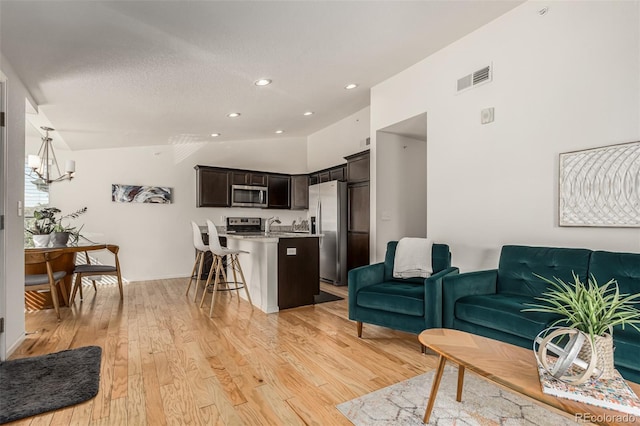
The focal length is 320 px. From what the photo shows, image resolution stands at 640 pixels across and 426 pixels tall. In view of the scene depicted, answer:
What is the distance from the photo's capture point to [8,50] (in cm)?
237

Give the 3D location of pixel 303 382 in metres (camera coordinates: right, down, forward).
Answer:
(-0.11, 1.15, 2.20)

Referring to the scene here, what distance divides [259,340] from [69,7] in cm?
279

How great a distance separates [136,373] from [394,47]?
144 inches

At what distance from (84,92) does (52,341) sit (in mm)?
2369

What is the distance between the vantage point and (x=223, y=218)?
651cm

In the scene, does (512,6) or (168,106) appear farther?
(168,106)

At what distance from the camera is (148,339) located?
298 cm

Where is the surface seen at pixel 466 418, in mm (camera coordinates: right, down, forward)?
(809, 1135, 1794)

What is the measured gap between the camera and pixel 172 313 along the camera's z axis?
3.82m

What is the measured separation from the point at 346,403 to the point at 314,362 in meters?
0.60

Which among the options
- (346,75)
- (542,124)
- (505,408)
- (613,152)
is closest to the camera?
(505,408)

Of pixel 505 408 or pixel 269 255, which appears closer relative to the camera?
pixel 505 408

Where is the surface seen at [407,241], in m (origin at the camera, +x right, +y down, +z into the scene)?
(0.91, 0.30, 3.37)

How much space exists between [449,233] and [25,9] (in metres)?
3.88

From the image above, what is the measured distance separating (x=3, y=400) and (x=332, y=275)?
412 cm

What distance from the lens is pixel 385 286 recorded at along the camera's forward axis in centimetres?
304

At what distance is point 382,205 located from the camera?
4578 millimetres

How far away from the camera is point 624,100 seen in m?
2.31

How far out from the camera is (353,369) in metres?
2.39

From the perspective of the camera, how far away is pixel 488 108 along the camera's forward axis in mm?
3172

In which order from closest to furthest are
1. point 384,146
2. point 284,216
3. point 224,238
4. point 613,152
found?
point 613,152 → point 384,146 → point 224,238 → point 284,216
